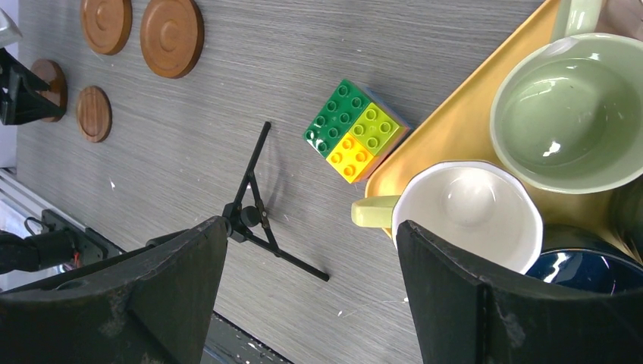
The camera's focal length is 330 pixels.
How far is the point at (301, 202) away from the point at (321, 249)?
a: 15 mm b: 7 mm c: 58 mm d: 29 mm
c
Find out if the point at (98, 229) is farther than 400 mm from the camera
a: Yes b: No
a
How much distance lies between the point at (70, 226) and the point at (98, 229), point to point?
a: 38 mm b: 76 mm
b
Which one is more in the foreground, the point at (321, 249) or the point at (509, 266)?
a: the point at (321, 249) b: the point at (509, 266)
b
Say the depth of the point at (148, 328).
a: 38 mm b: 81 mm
b
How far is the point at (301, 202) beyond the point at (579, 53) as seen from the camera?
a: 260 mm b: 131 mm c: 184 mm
c
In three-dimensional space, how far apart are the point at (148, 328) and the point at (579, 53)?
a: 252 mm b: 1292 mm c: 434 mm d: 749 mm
a
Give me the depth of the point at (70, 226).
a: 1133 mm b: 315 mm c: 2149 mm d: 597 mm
d
